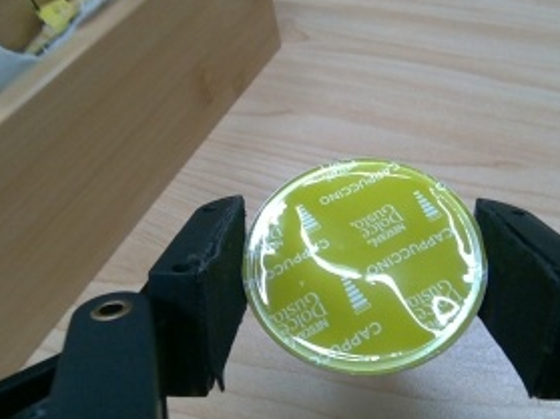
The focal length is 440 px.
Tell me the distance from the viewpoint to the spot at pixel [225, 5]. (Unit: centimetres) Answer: Approx. 21.0 centimetres
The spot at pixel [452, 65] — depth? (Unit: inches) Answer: Approx. 9.0 inches
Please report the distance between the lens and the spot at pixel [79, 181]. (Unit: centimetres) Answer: Approx. 17.1 centimetres
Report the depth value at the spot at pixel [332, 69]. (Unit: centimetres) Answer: Approx. 24.4 centimetres
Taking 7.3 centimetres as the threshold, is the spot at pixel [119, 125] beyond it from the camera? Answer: Yes
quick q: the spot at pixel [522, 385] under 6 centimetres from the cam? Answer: No
